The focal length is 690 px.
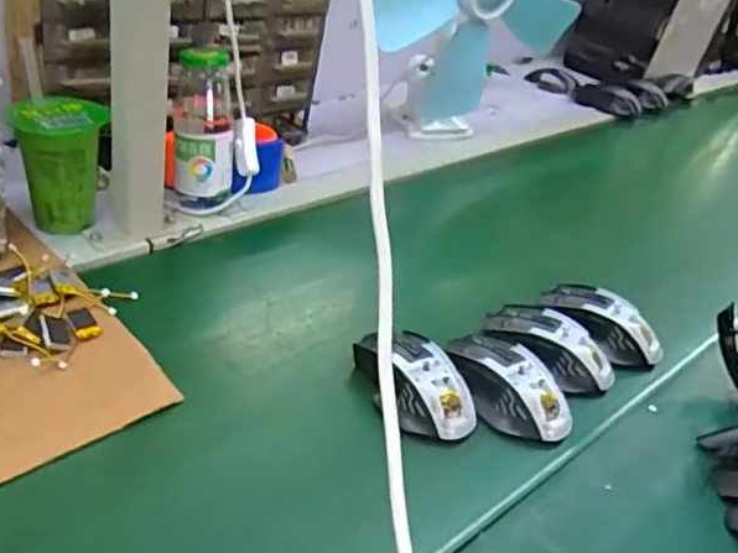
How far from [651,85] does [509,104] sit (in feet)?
1.06

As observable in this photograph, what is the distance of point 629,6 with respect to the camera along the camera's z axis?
156.2 centimetres

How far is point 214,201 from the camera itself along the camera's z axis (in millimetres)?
763

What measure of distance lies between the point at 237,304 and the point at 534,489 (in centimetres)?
30.2

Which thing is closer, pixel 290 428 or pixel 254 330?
pixel 290 428

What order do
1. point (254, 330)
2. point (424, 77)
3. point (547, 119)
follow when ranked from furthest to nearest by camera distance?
1. point (547, 119)
2. point (424, 77)
3. point (254, 330)

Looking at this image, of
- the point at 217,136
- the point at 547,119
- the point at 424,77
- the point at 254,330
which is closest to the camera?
the point at 254,330

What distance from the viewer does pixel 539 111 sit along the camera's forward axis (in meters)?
1.35

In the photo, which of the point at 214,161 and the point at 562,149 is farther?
the point at 562,149

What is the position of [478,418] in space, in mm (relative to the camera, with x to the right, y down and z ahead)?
(85, 113, 562)

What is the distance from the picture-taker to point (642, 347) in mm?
684

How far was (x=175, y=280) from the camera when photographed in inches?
25.97

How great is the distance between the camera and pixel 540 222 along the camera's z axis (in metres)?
1.37

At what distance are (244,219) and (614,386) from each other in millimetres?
416

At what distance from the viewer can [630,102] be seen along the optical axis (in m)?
1.42

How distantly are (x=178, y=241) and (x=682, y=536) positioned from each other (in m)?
0.51

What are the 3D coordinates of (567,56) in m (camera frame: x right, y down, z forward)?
(0.461, -0.521, 1.719)

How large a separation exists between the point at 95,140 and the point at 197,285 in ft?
0.58

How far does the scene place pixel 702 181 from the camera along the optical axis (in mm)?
2537

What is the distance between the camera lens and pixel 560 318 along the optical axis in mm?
655

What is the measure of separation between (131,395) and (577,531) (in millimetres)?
332

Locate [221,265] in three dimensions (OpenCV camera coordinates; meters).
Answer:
(-0.153, -0.011, 0.695)

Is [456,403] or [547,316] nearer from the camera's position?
[456,403]
